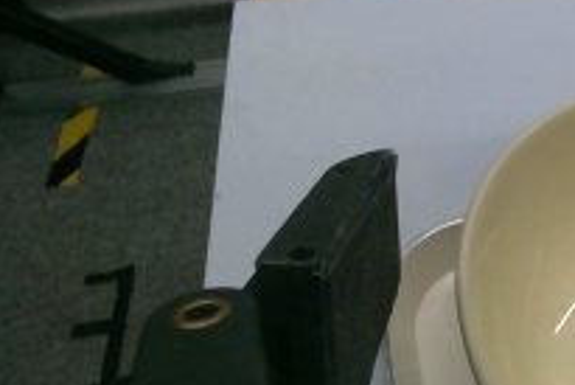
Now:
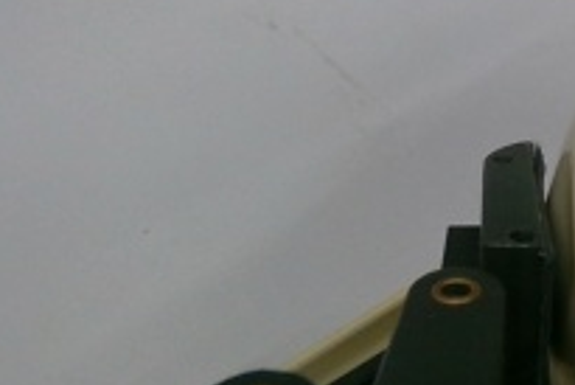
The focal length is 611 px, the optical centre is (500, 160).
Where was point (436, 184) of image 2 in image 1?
out of view
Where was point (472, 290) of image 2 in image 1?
on the gripper
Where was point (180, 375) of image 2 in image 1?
out of view
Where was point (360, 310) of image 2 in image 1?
out of view
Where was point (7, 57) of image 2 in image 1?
out of view
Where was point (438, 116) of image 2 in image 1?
out of view
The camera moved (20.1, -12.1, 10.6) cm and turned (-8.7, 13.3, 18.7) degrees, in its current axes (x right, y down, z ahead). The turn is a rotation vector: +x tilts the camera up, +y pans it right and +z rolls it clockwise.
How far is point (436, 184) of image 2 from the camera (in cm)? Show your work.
In image 1: out of view, so can't triangulate
Depth by eye ~ 18.2 cm
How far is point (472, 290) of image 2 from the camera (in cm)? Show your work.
In image 1: it moves with the camera, so can't triangulate
Depth by eye ~ 6.8 cm
